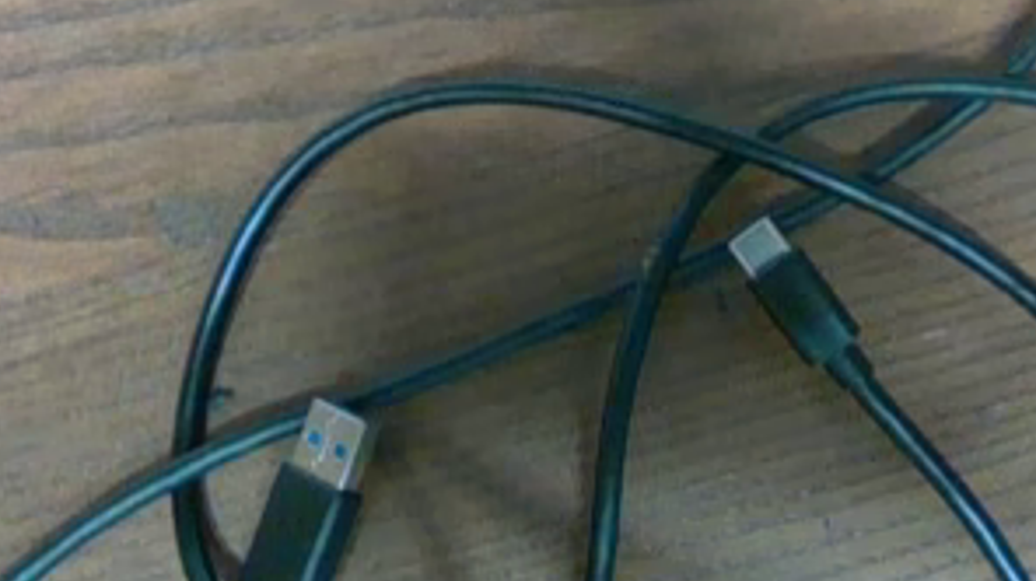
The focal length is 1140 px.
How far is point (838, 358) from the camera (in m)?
0.187
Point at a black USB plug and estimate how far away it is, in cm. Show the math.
Pixel: (302, 537)
Opposite edges: (267, 510), (349, 541)
Span in the image = √((349 − 267)² + (541 − 510)²) = 88 px
Real span ≈ 1.5 cm
Distance from the camera = focal length × real span ÷ span in the image = 1140 × 1.5 ÷ 88 = 19.4 cm
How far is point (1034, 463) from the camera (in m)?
0.199
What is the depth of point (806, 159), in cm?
19.8
